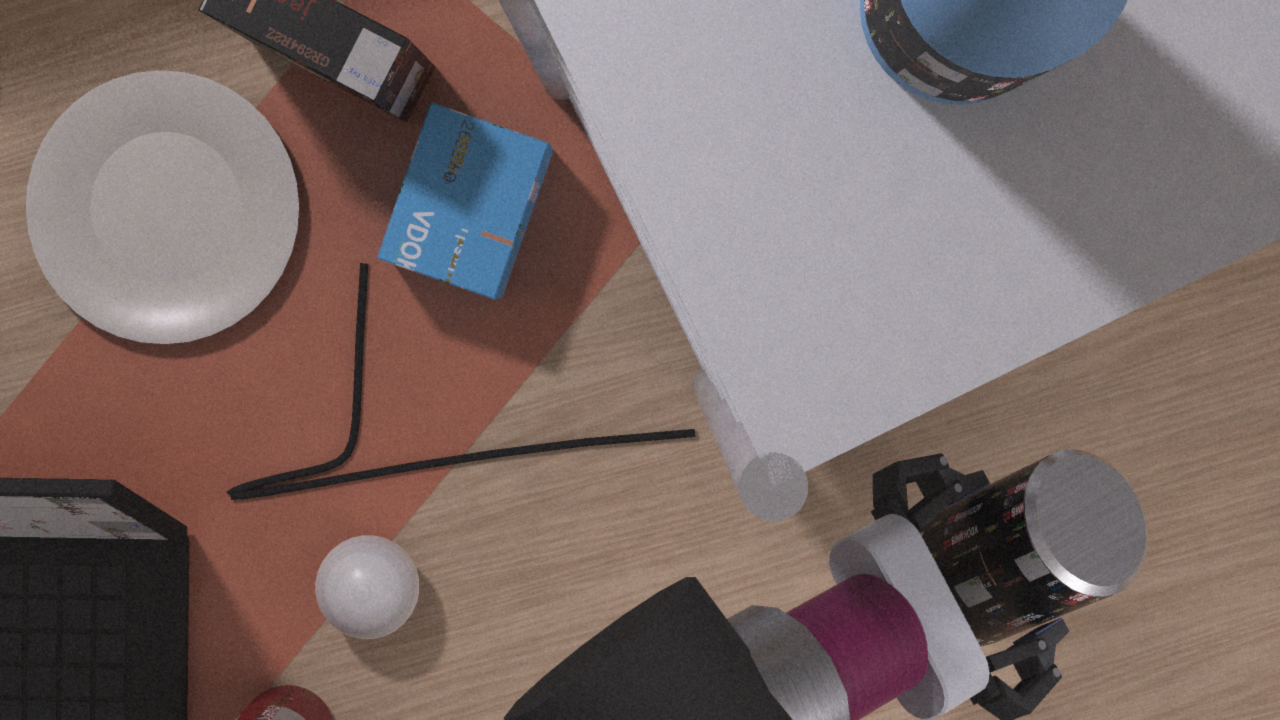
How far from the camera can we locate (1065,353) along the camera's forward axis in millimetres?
1412

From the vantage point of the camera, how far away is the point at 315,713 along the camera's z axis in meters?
1.376

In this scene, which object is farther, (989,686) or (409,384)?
(409,384)

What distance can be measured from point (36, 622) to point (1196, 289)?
67.3 cm

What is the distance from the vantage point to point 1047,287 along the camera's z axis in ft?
2.393

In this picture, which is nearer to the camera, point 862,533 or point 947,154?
point 947,154

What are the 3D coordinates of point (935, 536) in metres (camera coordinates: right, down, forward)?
(0.149, 0.089, 1.271)

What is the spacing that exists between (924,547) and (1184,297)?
29.1 cm

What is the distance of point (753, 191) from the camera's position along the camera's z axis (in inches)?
28.68

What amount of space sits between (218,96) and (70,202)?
4.00 inches

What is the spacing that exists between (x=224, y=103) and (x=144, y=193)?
0.068 meters

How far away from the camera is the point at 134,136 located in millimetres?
1403

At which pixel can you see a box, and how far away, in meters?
[465, 201], 1.336 meters

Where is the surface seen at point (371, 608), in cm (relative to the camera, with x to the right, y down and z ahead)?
(-14.5, 13.4, 136.1)

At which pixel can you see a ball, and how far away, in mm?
[367, 587], 1359 mm

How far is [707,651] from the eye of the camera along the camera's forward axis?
1.094m

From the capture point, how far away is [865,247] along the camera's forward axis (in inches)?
28.70

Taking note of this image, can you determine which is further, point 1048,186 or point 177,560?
point 177,560

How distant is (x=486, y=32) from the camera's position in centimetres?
140.5
